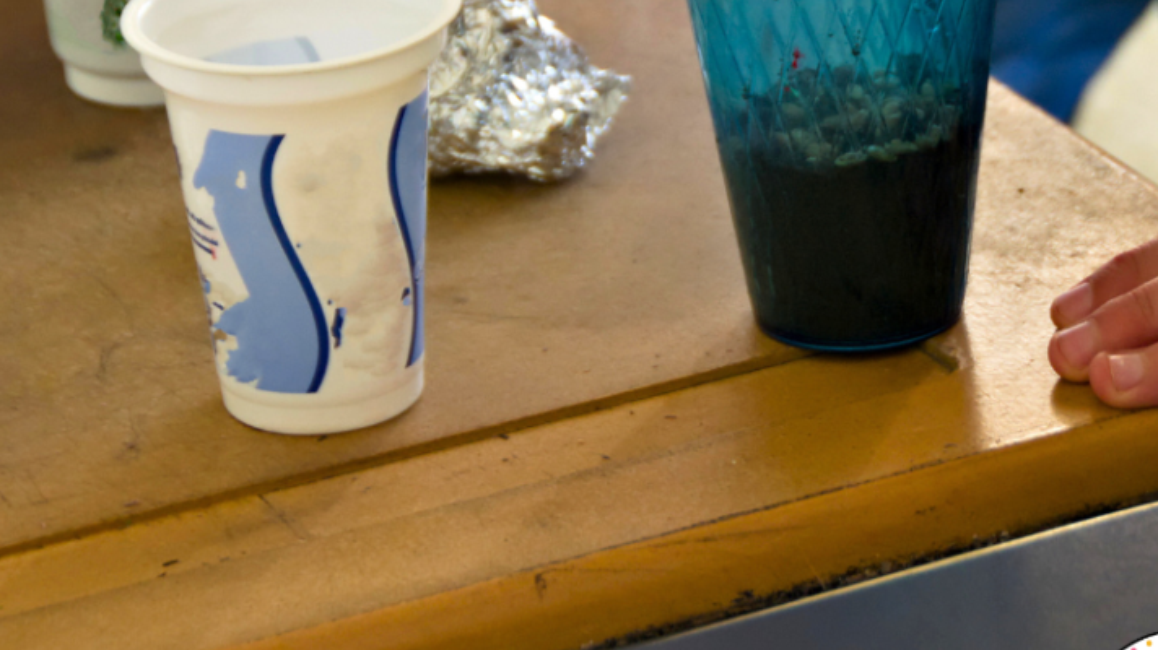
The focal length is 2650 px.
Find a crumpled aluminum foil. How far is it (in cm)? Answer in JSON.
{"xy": [516, 93], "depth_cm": 66.4}
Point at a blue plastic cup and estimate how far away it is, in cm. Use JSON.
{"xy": [851, 95], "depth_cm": 57.5}
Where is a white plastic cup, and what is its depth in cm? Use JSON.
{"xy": [303, 169], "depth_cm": 55.5}
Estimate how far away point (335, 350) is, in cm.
56.6
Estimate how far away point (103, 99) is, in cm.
72.2
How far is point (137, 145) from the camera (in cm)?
69.8
